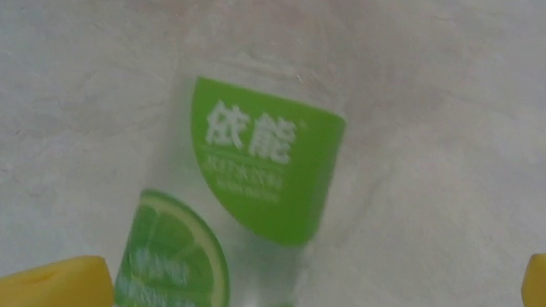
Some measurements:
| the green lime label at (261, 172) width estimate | 0.04 meters |
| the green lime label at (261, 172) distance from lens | 0.12 meters |
